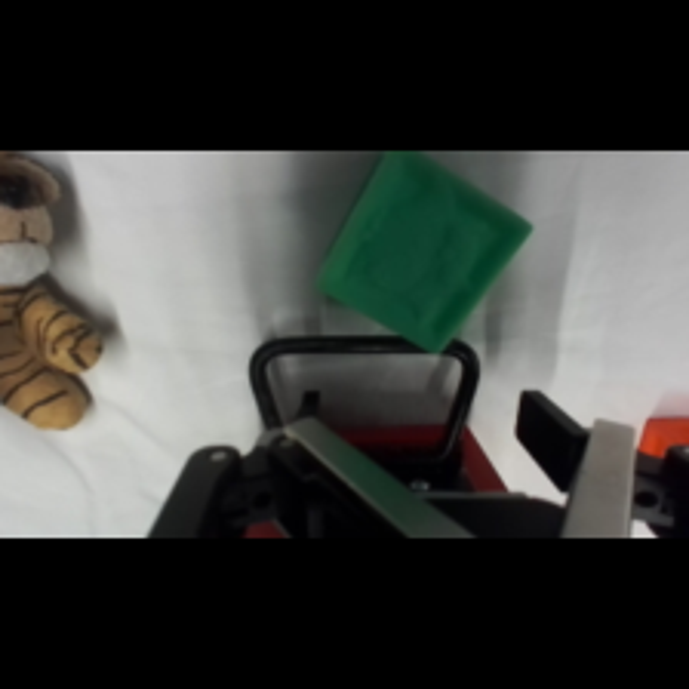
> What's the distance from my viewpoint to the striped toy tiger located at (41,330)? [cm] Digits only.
16.4
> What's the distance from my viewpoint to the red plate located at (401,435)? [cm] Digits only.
19.0
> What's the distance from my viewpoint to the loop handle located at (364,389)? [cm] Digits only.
20.5
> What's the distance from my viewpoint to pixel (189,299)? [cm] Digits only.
18.5
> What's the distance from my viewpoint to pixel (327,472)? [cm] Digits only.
9.3
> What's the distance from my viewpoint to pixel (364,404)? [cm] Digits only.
21.0
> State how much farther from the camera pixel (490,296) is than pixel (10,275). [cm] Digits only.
4.0
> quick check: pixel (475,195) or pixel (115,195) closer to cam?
pixel (475,195)
